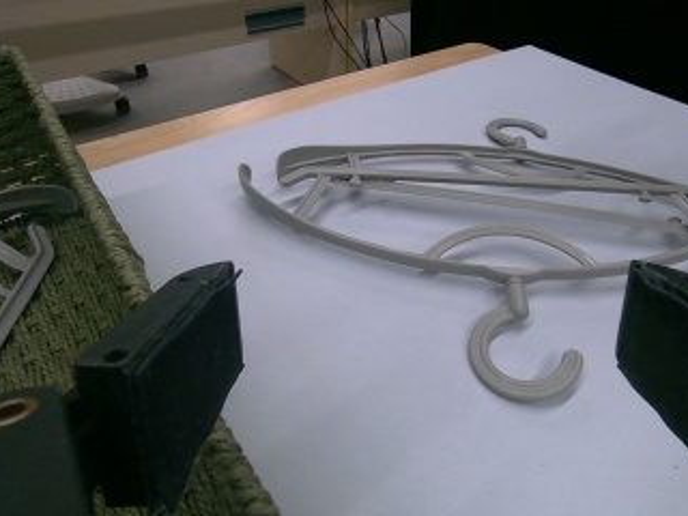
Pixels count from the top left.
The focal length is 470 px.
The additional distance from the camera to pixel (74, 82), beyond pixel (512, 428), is 148.4 cm.
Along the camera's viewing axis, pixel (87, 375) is 6.5 cm out.
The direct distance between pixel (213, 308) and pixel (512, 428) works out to 20.5 cm.
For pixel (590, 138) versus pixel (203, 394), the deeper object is pixel (590, 138).
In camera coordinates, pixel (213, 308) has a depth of 8.7 cm.
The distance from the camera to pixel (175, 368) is 7.4 cm.
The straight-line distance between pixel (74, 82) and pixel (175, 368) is 199.5 cm.
